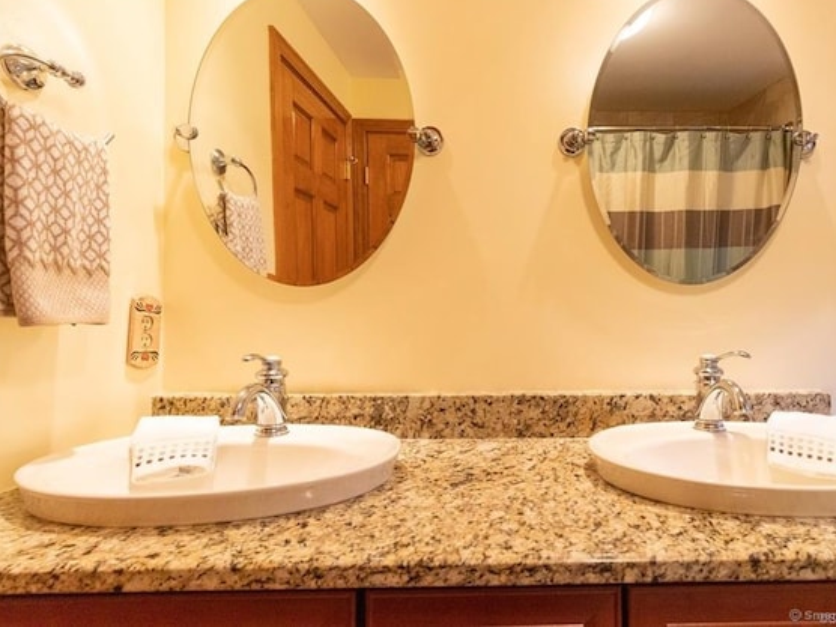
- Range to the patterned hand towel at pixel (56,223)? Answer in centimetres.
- Looks like 95.1 centimetres.
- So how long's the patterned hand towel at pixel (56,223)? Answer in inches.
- Somewhere around 13.7 inches.
